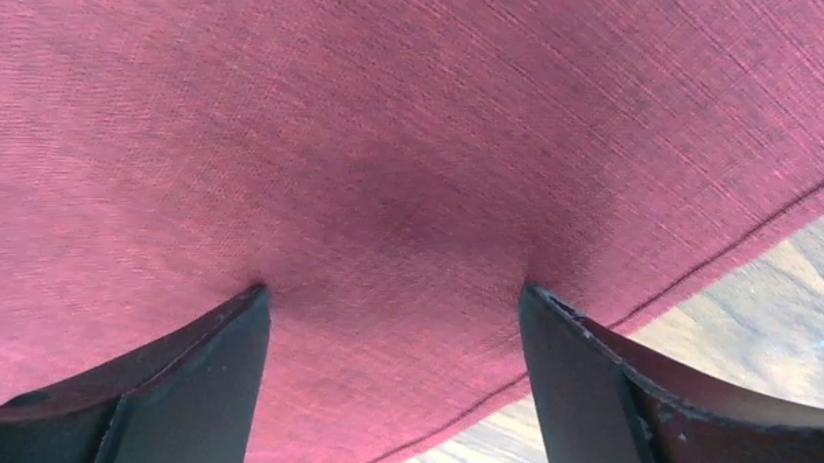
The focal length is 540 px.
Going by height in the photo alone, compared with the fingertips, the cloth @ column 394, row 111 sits higher.
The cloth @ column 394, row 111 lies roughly 0.06 m from the fingertips.
